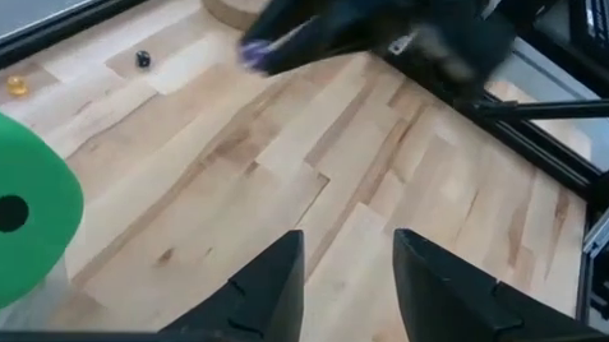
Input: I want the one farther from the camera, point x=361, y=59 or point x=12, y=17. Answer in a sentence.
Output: Point x=12, y=17 is more distant.
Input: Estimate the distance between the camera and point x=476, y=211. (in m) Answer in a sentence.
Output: I'd say 0.576 metres.
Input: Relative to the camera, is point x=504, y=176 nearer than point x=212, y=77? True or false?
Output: false
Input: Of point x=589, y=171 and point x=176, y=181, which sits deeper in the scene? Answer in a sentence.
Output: I'd go with point x=589, y=171.
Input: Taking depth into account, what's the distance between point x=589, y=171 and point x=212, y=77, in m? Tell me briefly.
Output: Best guess: 0.632 metres.
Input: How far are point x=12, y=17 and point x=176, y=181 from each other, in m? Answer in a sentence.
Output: I'd say 1.614 metres.
